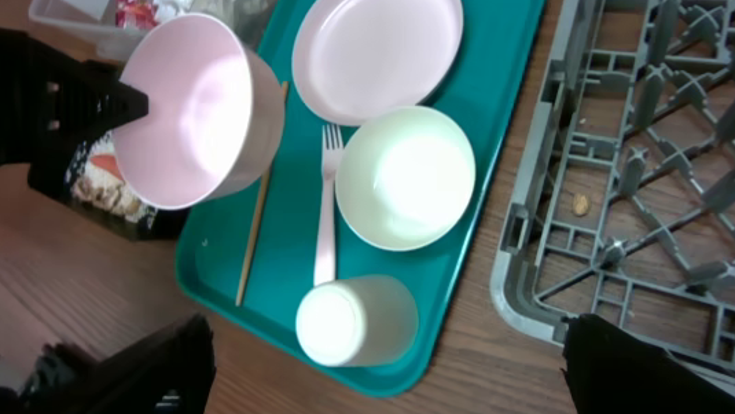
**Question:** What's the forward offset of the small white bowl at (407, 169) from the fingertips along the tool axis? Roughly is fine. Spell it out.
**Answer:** Thirty centimetres

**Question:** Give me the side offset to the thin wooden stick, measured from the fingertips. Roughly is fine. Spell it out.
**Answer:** Fifteen centimetres left

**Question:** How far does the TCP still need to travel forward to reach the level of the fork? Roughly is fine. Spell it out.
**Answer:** Thirty centimetres

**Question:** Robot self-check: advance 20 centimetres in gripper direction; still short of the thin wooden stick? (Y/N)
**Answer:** Y

